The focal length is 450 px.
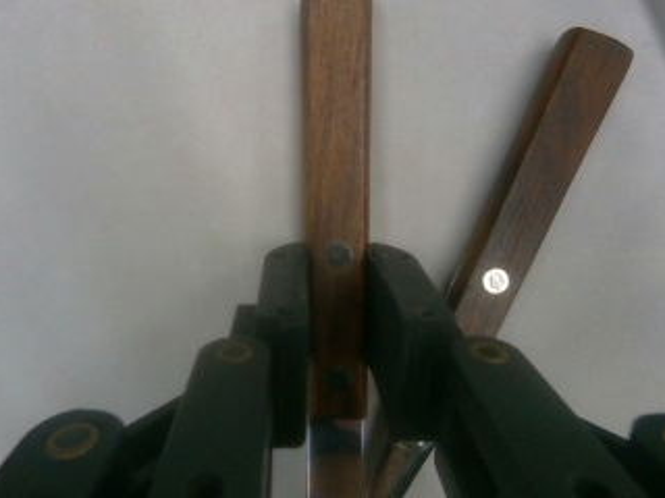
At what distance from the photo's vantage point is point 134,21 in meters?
0.105

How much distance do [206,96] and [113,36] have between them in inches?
1.05

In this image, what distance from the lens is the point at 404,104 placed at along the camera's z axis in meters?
0.112

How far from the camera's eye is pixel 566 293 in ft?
0.385

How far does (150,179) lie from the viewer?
10.6 cm

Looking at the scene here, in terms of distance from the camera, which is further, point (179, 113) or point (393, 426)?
point (179, 113)

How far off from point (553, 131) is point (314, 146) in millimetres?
58

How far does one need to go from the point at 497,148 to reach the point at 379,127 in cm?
3.0

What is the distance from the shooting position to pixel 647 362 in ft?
0.393

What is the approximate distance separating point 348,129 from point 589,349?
0.279 ft

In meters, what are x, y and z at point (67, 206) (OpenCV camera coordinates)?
(-0.064, -0.010, 0.104)

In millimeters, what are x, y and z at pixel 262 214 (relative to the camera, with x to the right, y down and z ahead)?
(-17, -8, 109)

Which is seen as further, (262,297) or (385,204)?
(385,204)

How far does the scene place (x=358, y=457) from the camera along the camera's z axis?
3.55 inches

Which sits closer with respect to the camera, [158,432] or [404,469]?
[158,432]

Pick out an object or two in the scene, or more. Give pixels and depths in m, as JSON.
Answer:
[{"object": "table knife", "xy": [335, 156], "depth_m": 0.083}]

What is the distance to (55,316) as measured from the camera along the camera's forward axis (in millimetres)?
104

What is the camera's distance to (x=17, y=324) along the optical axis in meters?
0.103
